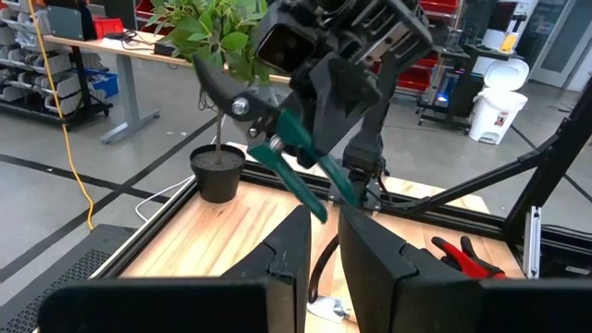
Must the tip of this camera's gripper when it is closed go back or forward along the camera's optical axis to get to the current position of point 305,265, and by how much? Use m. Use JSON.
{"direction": "back", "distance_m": 0.029}

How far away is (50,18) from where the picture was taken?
205.3 cm

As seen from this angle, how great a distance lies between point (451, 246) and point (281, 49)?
484 millimetres

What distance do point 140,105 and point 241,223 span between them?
122.95 inches

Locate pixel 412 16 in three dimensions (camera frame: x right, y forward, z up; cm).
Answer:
(8.2, 21.5, 11.1)

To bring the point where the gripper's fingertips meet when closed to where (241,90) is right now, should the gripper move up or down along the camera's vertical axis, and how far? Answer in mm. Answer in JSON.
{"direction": "up", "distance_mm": 76}

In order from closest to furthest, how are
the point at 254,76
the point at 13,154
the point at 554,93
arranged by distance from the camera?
the point at 254,76 < the point at 13,154 < the point at 554,93

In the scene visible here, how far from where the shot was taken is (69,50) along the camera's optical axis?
241.4 cm

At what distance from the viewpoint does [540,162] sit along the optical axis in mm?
589

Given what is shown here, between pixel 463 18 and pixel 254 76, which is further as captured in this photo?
pixel 463 18

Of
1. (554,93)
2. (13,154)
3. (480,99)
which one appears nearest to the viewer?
(13,154)

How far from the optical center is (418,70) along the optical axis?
4.358 m

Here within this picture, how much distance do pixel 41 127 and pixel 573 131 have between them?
11.012 ft

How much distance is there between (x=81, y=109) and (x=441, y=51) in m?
3.885

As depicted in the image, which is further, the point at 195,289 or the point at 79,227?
the point at 79,227

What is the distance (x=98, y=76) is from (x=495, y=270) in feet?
11.986

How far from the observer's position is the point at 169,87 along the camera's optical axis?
3795mm

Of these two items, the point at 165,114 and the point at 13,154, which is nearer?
the point at 13,154

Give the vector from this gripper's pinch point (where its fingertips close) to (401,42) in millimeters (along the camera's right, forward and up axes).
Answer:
(72, 128, 120)

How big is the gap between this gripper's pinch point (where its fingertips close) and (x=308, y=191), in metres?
0.137

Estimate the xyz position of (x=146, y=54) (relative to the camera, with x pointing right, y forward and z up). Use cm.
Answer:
(-103.3, 202.3, 78.3)

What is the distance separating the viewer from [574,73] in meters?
4.920

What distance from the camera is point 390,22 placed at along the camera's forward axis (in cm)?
22.6

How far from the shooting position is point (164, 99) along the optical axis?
11.297ft

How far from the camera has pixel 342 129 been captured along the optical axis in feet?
0.777

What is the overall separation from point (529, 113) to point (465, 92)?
6.374 ft

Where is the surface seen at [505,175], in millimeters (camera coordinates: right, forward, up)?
(430, 617, -13)
